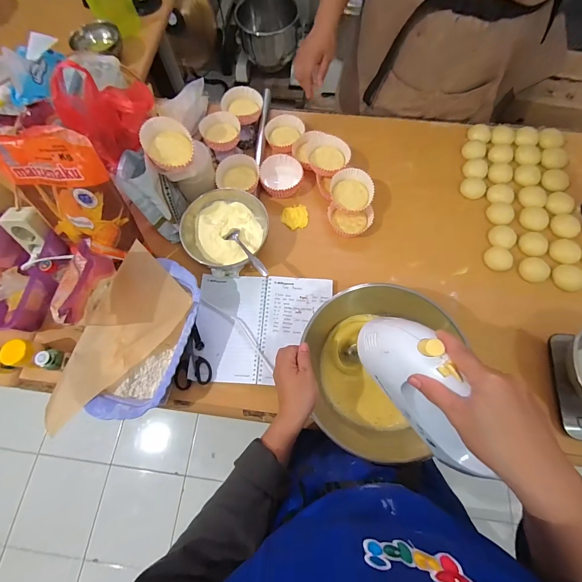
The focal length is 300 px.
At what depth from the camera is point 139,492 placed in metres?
1.26

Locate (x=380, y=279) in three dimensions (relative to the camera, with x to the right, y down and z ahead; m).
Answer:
(0.185, -0.023, 0.616)

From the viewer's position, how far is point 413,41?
1.980 ft

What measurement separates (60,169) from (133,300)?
22.7cm

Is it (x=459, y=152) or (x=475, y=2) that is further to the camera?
(x=459, y=152)

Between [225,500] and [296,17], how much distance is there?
2071 millimetres

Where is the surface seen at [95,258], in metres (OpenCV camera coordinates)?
(-0.301, -0.049, 0.460)

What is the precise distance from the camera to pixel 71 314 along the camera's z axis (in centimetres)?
44.2

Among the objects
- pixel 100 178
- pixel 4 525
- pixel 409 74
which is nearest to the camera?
pixel 100 178

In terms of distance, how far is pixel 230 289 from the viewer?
1.993ft

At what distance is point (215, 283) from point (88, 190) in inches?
10.20

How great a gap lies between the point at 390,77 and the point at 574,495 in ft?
2.53

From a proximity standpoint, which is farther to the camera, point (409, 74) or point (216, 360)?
point (409, 74)

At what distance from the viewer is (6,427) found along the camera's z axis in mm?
1325

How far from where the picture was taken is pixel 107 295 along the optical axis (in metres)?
0.54

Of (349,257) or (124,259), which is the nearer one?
(124,259)

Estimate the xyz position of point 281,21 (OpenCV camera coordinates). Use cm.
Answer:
(-5.1, -139.7, 155.3)

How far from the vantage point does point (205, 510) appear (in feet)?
1.16

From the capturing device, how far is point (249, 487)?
36.2cm

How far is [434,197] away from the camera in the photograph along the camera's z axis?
0.68 metres

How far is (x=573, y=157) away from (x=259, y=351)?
839mm

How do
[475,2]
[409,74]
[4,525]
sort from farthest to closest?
[4,525]
[409,74]
[475,2]

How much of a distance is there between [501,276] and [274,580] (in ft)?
2.05
